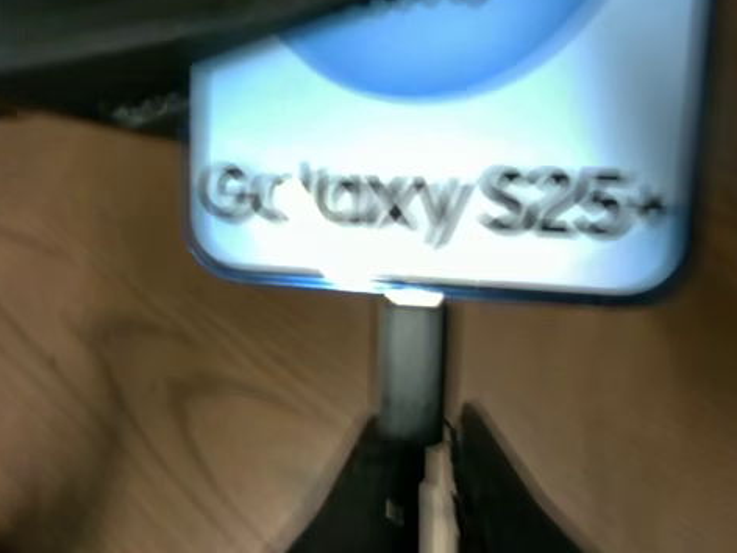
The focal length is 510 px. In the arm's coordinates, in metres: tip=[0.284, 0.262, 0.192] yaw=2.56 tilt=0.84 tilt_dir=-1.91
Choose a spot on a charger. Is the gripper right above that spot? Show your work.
Charger: pixel (413, 358)
Where the gripper would land: (506, 465)
Offset right in the picture ~ 0.005 m (measured in the arm's xy plane; from this camera angle, the point appears left of the landing spot)
Offset up in the picture ~ 0.014 m
Picture right, in the arm's axes = (cos(yaw), sin(yaw)) = (cos(2.56), sin(2.56)) = (-0.836, 0.549)
Picture up, in the arm's axes = (-sin(yaw), cos(yaw)) = (-0.549, -0.836)
Move = offset right * picture right + offset up * picture up = 0.005 * (-0.836, 0.549) + 0.014 * (-0.549, -0.836) = (-0.012, -0.009) m
Goal = tip + move = (0.284, 0.262) + (-0.012, -0.009) = (0.272, 0.253) m
Distance to move = sqrt((-0.012)**2 + (-0.009)**2) = 0.015 m
Lined up (within 0.02 m)? 0.015 < 0.02, so yes
